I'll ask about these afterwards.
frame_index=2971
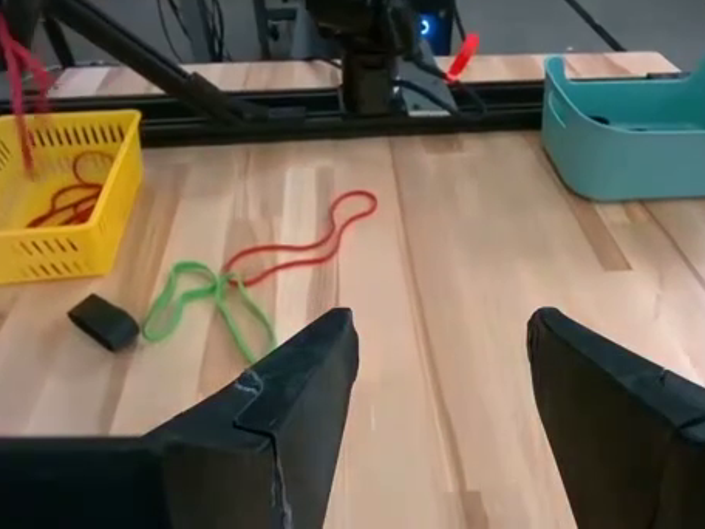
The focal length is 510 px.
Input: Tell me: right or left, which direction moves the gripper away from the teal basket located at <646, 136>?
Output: left
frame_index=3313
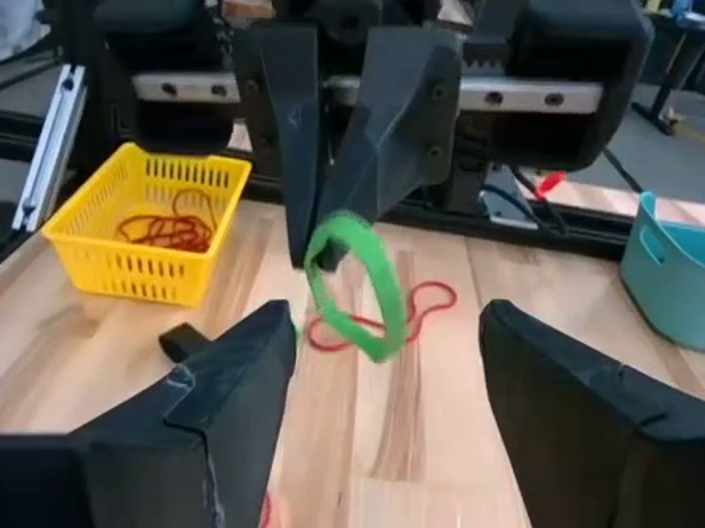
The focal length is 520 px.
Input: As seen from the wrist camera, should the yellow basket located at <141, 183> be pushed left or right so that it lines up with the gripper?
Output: right
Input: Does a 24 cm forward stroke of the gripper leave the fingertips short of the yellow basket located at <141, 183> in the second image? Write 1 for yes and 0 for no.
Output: 1
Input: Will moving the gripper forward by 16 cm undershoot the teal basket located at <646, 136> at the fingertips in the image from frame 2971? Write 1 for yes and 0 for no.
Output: 1
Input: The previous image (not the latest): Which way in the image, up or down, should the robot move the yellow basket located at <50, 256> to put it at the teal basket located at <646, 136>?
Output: up
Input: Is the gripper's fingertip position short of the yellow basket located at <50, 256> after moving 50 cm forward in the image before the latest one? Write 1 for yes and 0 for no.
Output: 0
